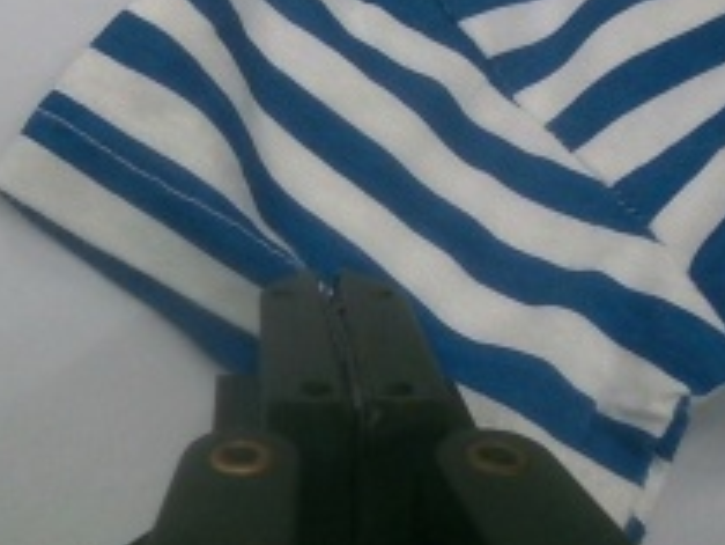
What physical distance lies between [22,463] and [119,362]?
0.065ft

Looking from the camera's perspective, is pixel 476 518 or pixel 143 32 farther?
pixel 143 32

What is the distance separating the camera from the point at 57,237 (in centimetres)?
11.6

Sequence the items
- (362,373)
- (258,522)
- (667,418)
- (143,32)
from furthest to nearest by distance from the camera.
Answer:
(143,32) > (667,418) > (362,373) > (258,522)

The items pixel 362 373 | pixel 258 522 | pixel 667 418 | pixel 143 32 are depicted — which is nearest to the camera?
pixel 258 522

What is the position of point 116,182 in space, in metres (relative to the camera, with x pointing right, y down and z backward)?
(-0.041, -0.015, -0.121)

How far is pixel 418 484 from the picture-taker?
0.08 m

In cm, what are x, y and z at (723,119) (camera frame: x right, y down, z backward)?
(6.6, -2.8, -15.1)

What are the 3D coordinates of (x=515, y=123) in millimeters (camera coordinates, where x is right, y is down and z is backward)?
(28, -28, -148)

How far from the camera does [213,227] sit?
0.387ft

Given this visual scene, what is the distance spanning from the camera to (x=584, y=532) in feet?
0.21

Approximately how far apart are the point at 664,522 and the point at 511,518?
0.204 ft

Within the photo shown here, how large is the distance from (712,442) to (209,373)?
0.254 feet

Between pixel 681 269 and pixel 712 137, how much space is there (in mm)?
36

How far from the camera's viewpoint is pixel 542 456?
72 millimetres

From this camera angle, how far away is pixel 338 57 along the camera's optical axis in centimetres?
14.8

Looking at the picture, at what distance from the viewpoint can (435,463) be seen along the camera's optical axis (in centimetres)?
7.0

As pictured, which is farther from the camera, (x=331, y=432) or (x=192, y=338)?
(x=192, y=338)

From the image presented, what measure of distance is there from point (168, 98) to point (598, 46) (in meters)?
0.09

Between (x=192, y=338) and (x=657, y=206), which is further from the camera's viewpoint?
(x=657, y=206)

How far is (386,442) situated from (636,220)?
7.6 centimetres

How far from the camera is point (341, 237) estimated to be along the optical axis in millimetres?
128

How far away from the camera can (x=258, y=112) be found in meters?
0.14
